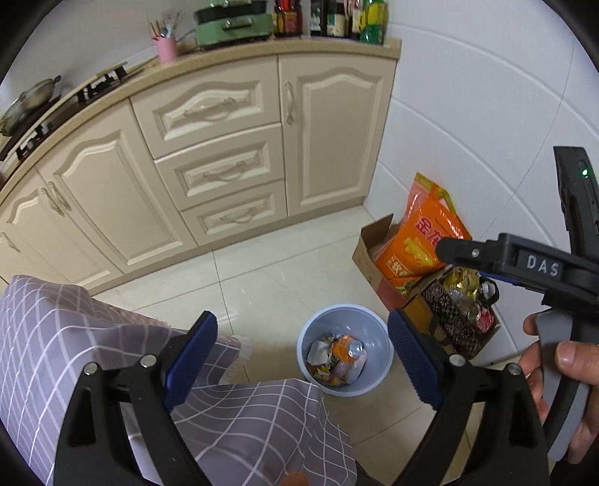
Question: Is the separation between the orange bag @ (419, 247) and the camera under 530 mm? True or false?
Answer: false

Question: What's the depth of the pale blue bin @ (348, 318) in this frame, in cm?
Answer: roughly 64.0 cm

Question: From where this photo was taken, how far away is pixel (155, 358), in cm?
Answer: roughly 6.9 cm

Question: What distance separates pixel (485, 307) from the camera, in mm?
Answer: roughly 516 mm

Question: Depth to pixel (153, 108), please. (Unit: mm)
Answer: roughly 425 mm

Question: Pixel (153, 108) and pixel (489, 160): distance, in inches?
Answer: roughly 35.3 in

